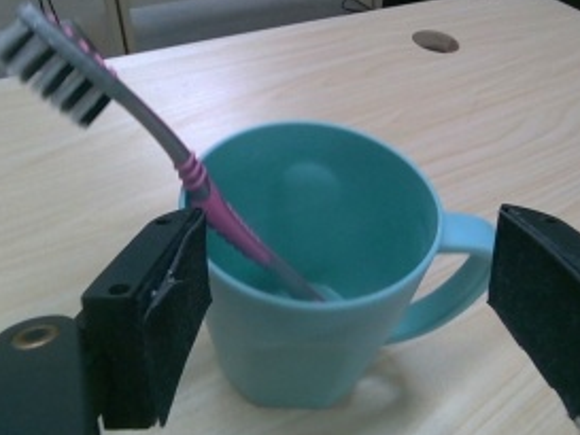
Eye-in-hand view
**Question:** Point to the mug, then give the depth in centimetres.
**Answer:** (306, 340), 14.7 cm

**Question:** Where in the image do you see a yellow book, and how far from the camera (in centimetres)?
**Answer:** I can't spot any yellow book.

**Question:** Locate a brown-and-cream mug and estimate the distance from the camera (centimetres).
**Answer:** No brown-and-cream mug in view, so I can't say.

